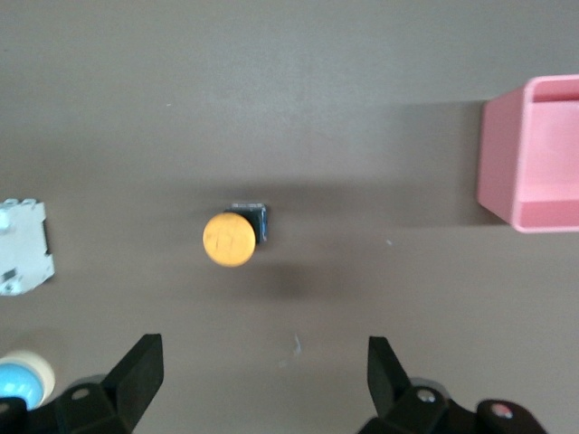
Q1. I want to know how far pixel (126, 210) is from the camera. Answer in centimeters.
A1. Depth: 33.1 cm.

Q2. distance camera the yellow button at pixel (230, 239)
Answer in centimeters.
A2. 25.3 cm from the camera.

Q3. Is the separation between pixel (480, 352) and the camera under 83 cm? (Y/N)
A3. Y

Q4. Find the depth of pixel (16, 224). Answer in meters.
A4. About 0.307 m from the camera.

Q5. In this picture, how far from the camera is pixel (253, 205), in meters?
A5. Estimated at 0.328 m.

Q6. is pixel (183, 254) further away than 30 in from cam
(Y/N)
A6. N

